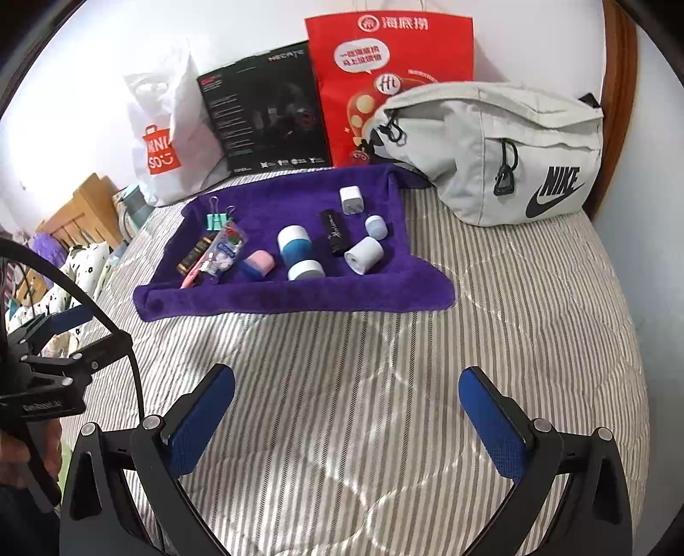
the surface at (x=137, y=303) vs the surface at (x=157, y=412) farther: the surface at (x=137, y=303)
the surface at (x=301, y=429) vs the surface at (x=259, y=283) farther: the surface at (x=259, y=283)
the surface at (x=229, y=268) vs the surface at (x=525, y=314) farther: the surface at (x=229, y=268)
